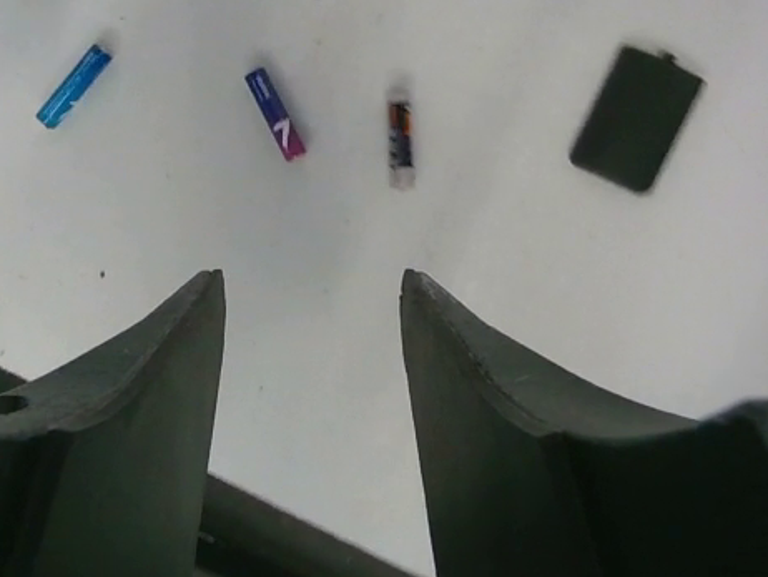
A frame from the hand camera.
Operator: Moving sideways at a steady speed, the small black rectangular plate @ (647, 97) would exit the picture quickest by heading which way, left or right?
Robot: right
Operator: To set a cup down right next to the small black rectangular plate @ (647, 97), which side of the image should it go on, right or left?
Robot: right
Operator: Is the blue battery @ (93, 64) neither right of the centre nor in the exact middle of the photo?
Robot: yes
